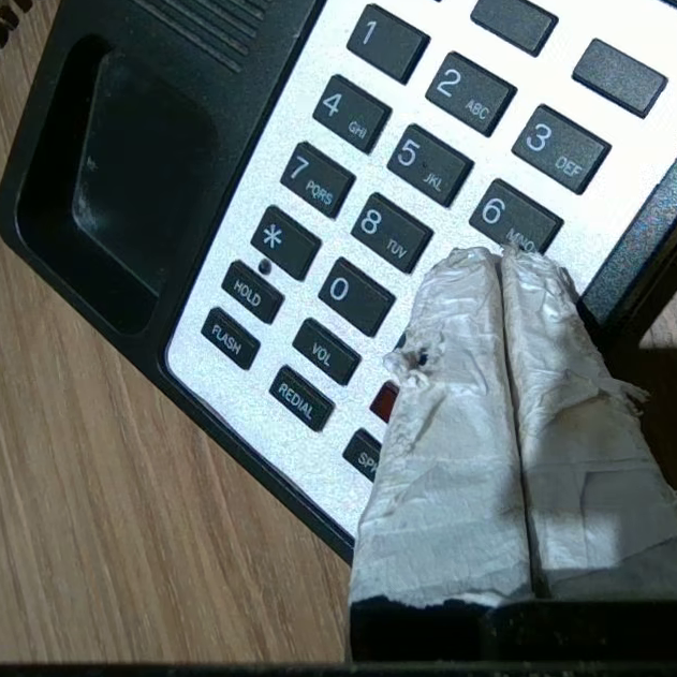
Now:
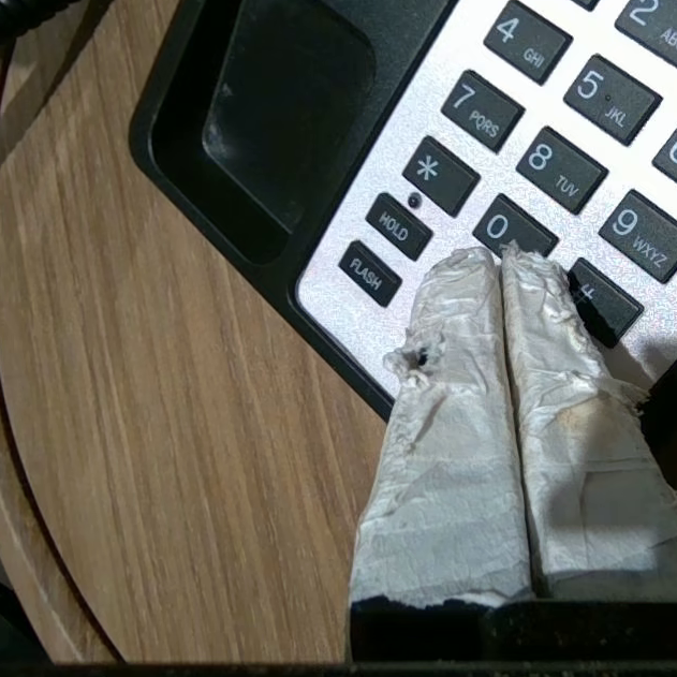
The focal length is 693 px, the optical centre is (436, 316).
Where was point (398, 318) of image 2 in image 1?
[259, 379]
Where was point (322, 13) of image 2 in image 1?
[170, 90]
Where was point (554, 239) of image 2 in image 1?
[390, 297]
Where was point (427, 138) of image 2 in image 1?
[270, 208]
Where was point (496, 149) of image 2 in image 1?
[332, 215]
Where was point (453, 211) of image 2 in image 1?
[299, 276]
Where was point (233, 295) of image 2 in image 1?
[118, 361]
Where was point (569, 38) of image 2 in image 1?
[387, 109]
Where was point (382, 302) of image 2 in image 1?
[244, 365]
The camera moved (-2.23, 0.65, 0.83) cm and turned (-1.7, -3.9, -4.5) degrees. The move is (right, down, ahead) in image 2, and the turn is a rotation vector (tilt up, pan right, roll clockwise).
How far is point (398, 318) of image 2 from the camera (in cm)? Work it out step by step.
Same point in image 1: (259, 379)
Lens distortion: small
Corrected for the turn = (259, 379) rotated by (1.7, 3.9, 4.5) degrees = (305, 346)
Parallax in x = 305 − 398 = -93 px
Pixels from centre = 305 − 436 = -131 px
Depth = (focal length × move right − pixels from centre × move ahead) ÷ parallax = (693 × (-2.23) − (-131) × 0.83) ÷ (-93) = (-1545.39 − (-108.73)) ÷ (-93) = -1436.66 ÷ (-93) = 15.4 cm
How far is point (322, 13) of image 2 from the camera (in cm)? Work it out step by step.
Same point in image 1: (170, 90)
Lens distortion: small
Corrected for the turn = (170, 90) rotated by (1.7, 3.9, 4.5) degrees = (239, 54)
Parallax in x = 239 − 322 = -83 px
Pixels from centre = 239 − 436 = -197 px
Depth = (focal length × move right − pixels from centre × move ahead) ÷ parallax = (693 × (-2.23) − (-197) × 0.83) ÷ (-83) = (-1545.39 − (-163.51)) ÷ (-83) = -1381.88 ÷ (-83) = 16.6 cm
